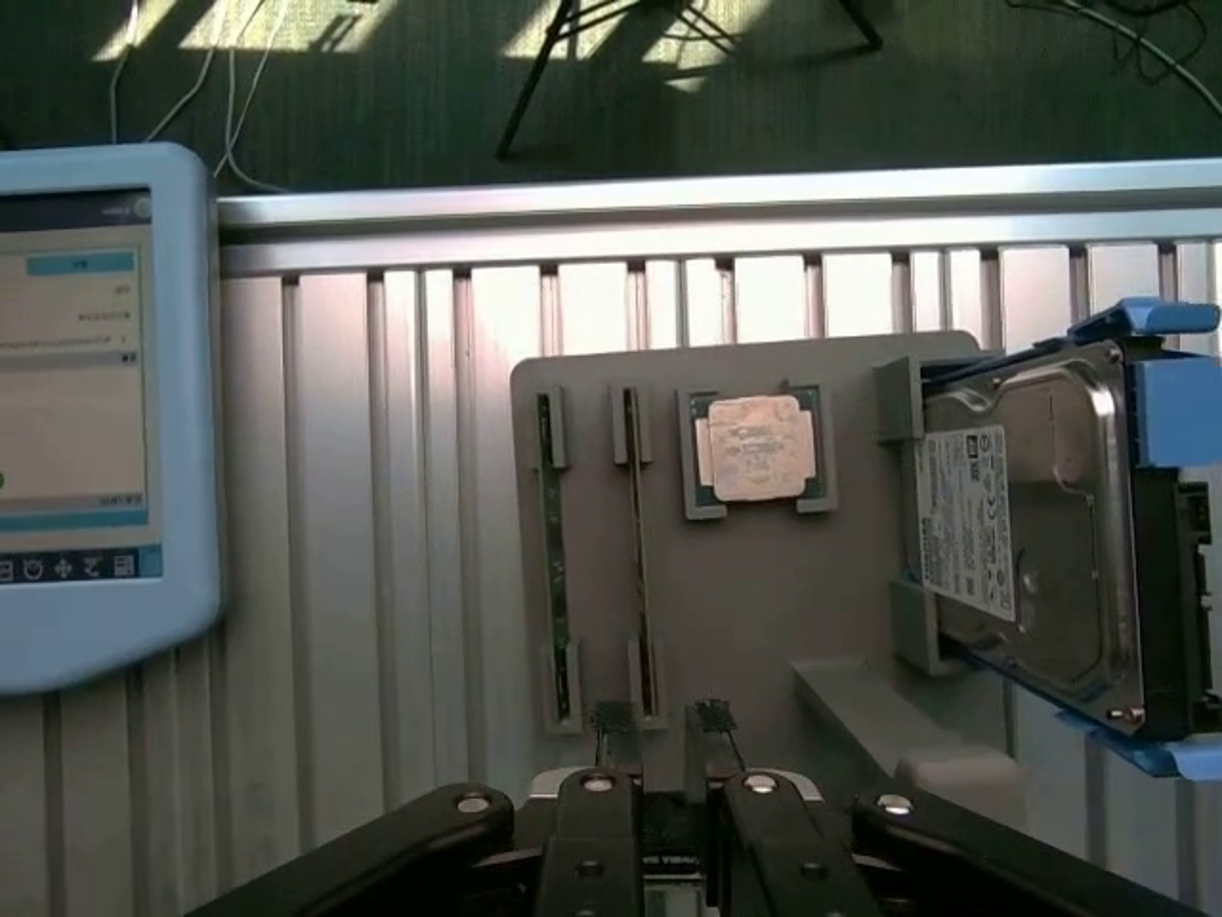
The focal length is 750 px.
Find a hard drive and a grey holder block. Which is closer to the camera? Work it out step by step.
Hard drive: at (1062, 564), depth ≈ 20.7 cm
Grey holder block: at (913, 612), depth ≈ 30.5 cm
Depths: 20.7 < 30.5
Closer to the camera: hard drive
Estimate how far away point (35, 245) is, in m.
0.315
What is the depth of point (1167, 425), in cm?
17.8
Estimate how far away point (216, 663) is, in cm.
34.4
